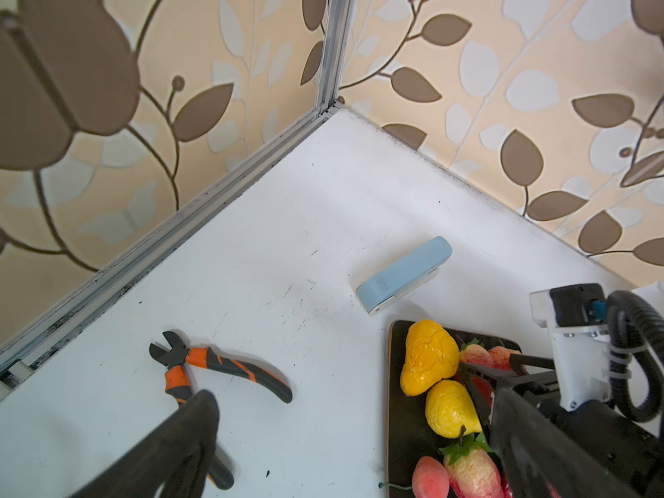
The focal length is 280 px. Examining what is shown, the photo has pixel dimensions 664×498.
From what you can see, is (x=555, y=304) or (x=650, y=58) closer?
(x=555, y=304)

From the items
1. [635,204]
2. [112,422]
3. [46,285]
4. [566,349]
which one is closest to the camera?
[566,349]

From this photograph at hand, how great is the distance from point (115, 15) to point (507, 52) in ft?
1.717

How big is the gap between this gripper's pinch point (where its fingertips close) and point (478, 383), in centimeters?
25.0

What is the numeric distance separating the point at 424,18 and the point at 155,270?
1.840ft

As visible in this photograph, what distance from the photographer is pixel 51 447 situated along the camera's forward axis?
272 mm

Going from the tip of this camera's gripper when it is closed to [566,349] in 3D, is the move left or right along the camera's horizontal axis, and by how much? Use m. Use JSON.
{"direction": "right", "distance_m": 0.182}

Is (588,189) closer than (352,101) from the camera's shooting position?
Yes

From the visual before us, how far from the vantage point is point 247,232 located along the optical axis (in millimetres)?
417

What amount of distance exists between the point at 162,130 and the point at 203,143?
0.241ft

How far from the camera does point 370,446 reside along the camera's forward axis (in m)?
0.308

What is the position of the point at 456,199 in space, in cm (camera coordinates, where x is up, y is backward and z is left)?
(9.4, -54.3, -25.5)

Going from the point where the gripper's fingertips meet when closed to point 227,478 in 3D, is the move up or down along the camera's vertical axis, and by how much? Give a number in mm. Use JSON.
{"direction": "down", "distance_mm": 147}

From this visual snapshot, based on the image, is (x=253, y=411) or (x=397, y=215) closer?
(x=253, y=411)

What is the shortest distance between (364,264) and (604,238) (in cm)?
52.6

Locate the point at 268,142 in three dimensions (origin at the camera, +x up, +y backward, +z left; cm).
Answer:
(20.1, -58.0, 12.6)

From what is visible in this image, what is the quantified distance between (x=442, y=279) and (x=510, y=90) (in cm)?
33.8

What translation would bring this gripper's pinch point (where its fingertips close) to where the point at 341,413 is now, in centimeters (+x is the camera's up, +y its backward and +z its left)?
(-12.6, -22.6, -0.4)

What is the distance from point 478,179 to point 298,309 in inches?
19.08

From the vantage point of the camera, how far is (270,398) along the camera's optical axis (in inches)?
12.45

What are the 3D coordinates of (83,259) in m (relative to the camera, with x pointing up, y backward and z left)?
(-0.011, -0.369, 0.300)

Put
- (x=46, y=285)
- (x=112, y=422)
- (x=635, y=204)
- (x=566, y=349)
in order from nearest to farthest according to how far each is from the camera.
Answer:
(x=566, y=349), (x=112, y=422), (x=46, y=285), (x=635, y=204)

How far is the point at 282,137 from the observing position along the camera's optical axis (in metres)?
0.593

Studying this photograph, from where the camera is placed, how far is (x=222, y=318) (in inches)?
13.81

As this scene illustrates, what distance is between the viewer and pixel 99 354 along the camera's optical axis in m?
0.313

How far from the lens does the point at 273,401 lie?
1.034ft

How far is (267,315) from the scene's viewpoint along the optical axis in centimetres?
36.2
